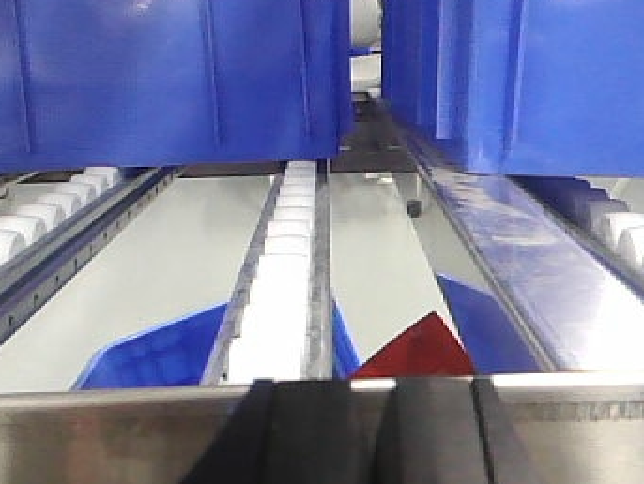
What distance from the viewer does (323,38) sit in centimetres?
66.7

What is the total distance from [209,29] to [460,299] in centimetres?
35.0

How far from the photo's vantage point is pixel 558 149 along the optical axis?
46.1 centimetres

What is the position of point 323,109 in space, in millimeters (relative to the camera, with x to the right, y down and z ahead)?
(1, -98, 680)

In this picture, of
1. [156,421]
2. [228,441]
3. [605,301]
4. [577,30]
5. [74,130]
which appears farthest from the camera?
[74,130]

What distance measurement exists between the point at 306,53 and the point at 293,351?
0.413m

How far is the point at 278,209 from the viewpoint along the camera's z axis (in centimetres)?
53.1

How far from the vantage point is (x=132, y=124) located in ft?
2.228

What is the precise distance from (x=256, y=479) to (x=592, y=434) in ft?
0.407

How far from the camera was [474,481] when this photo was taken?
0.285ft

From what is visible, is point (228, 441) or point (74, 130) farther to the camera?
point (74, 130)

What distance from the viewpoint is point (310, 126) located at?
0.681 m

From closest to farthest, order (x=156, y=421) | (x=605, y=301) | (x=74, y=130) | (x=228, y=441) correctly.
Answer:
(x=228, y=441)
(x=156, y=421)
(x=605, y=301)
(x=74, y=130)

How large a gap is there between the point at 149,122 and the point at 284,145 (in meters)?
0.099

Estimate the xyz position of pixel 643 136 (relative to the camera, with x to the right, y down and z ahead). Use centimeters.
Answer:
(16.4, -5.4, 46.8)

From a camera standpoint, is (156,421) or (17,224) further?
(17,224)

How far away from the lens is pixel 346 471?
0.294 feet

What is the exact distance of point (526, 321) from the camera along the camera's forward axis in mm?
290

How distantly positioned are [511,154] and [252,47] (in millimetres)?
255

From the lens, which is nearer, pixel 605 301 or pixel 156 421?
pixel 156 421

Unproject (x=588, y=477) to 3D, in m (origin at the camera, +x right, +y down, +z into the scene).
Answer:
(0.055, 0.049, 0.196)

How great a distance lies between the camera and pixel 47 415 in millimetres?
192

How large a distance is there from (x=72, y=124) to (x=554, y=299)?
463 millimetres
